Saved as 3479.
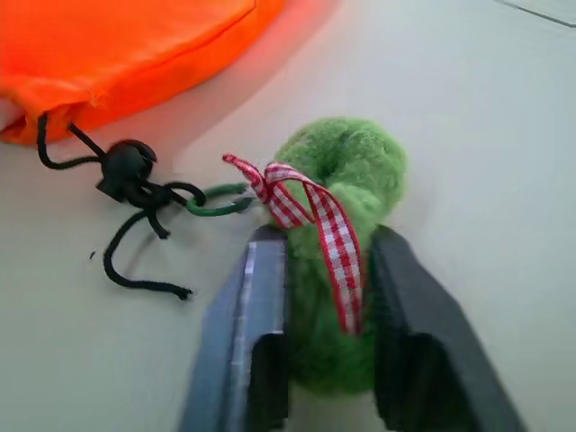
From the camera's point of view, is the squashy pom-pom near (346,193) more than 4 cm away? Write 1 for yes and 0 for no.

1

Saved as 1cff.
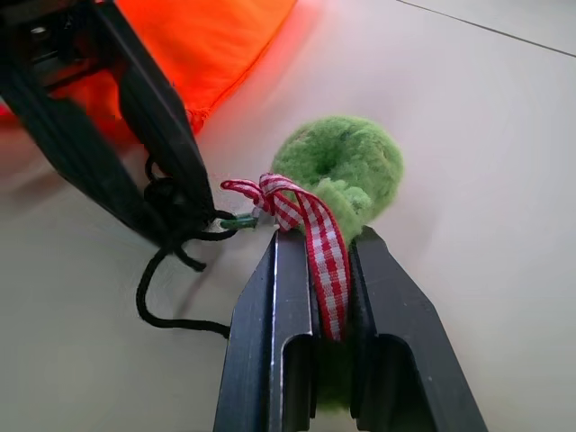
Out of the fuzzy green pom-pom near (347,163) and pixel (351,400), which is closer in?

The nearer one is pixel (351,400).

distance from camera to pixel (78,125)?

Roughly 10 cm from the viewpoint.

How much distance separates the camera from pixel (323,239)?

The camera is 7 cm from pixel (323,239).

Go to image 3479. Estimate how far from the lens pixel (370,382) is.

It's about 7 cm away.

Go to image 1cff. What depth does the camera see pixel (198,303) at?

Looks like 11 cm.

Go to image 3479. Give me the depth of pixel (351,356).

I'd say 7 cm.

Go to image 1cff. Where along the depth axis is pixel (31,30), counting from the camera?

Roughly 11 cm from the viewpoint.

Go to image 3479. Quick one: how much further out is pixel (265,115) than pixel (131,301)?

That's about 4 cm.

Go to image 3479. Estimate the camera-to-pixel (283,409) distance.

6 cm.

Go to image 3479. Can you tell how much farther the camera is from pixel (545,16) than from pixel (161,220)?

Pixel (545,16) is farther by 5 cm.

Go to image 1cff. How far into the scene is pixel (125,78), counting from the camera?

That's 11 cm.

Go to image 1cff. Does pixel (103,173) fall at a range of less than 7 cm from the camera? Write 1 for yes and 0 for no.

0

